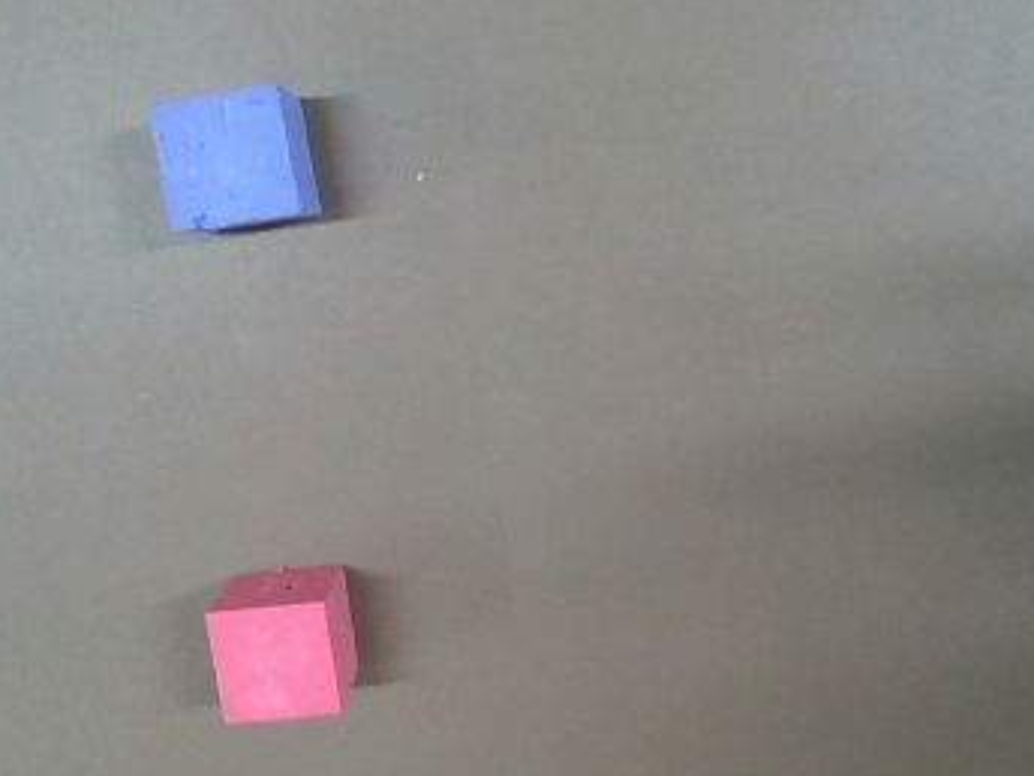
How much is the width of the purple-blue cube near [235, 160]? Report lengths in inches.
2.8

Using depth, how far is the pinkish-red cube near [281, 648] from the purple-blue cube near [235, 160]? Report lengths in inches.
9.2

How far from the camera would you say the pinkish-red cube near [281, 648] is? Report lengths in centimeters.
57.3

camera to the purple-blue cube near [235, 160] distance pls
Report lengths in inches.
20.9

